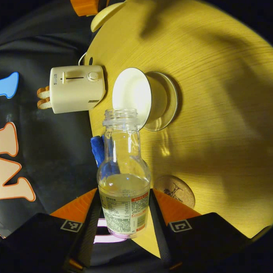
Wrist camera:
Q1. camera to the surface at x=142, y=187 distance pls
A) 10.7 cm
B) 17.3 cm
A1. A) 10.7 cm

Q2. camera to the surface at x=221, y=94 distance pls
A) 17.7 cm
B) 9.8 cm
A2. B) 9.8 cm

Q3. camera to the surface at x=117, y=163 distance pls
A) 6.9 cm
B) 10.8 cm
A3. B) 10.8 cm

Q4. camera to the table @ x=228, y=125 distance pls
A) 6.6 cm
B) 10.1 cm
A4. B) 10.1 cm

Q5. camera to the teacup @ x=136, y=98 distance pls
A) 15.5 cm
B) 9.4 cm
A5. A) 15.5 cm

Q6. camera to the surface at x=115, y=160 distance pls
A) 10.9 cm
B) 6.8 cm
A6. A) 10.9 cm

